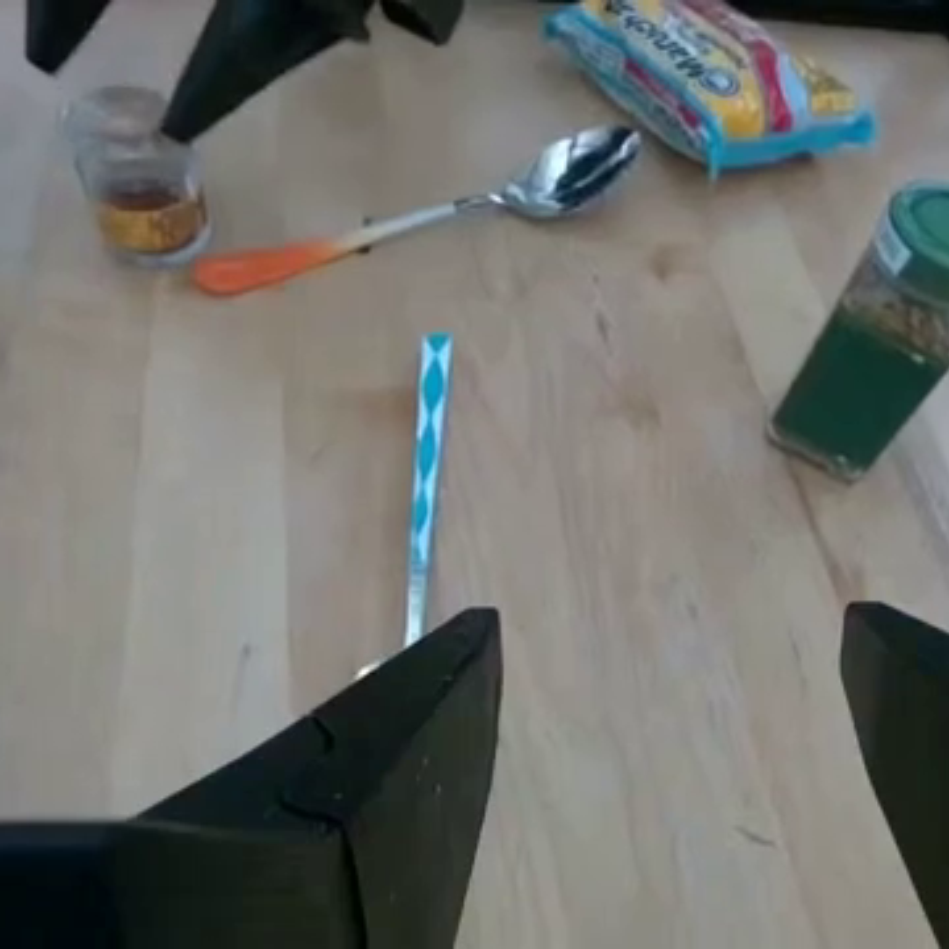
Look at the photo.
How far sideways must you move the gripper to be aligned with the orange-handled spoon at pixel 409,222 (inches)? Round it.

Left 3 in.

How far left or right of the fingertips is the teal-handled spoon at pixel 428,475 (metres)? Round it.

Left 0.07 m.

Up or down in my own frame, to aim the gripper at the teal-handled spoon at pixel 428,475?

Down.

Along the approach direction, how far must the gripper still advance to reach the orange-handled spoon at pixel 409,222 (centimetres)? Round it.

28 cm.

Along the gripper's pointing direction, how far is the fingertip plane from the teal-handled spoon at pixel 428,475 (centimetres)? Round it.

18 cm.

